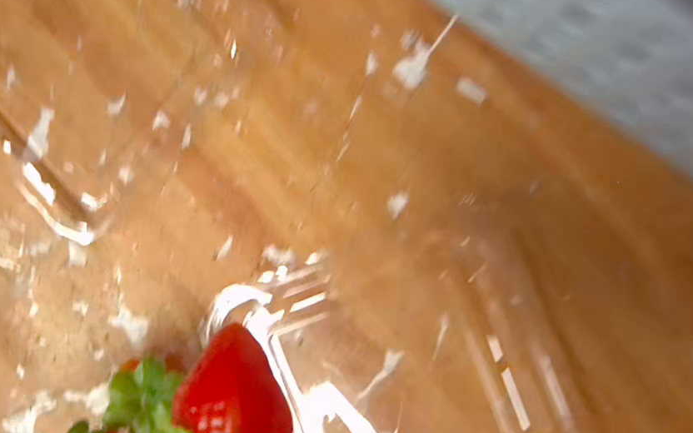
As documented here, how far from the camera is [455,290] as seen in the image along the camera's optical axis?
0.202 meters

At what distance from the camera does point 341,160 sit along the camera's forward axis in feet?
0.663

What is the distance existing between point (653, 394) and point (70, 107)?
8.84 inches

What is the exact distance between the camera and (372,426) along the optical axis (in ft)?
0.661

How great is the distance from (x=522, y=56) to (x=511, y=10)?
0.030 m

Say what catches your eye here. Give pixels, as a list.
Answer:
- strawberry (232,399)

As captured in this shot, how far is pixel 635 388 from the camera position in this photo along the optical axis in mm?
203

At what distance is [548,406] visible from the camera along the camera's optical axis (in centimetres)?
20.2

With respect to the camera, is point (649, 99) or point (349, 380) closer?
point (649, 99)

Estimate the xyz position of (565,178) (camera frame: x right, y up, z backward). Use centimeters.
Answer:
(7.0, 1.1, -20.3)

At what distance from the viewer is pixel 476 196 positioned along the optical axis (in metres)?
0.203

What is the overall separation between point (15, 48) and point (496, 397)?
0.213m

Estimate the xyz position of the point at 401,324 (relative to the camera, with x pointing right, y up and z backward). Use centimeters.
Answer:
(1.7, -3.6, -20.2)

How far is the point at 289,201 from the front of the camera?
20.1cm

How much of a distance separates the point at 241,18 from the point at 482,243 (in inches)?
4.43

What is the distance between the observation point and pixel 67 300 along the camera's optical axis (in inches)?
7.84

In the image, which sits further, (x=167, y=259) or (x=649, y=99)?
(x=167, y=259)
